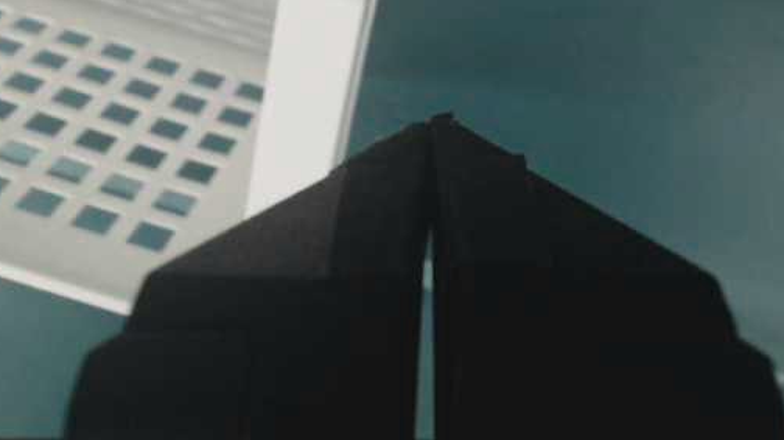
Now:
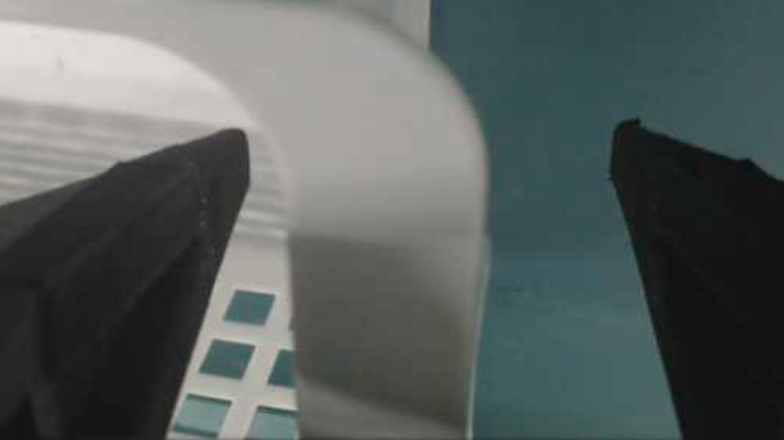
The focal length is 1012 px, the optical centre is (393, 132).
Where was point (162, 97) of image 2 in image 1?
out of view
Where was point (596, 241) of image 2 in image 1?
[456, 75]
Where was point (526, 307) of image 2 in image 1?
[401, 120]
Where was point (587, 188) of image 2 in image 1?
[456, 34]
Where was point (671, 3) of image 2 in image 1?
out of view
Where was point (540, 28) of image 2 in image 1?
out of view
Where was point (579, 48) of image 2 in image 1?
out of view
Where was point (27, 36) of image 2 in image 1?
out of view
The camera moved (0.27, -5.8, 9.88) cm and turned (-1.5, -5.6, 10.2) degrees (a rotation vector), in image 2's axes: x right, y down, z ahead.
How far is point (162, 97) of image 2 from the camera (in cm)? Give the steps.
Same point in image 1: out of view, so can't triangulate
Depth by eye: about 23.0 cm
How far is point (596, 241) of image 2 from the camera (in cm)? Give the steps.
Same point in image 1: (456, 75)
Lens distortion: small
Without the rotation = (456, 75) rotated by (1.5, 5.6, -10.2) degrees = (542, 29)
Parallax in y = 29 - 241 = -212 px
Pixels from centre = 29 - 132 = -103 px
Depth = (focal length * move down - pixels from centre * move ahead) / parallax = (1012 * (-5.8) - (-103) * 9.88) / (-212) = (-5869.6 - (-1017.64)) / (-212) = -4851.96 / (-212) = 22.9 cm
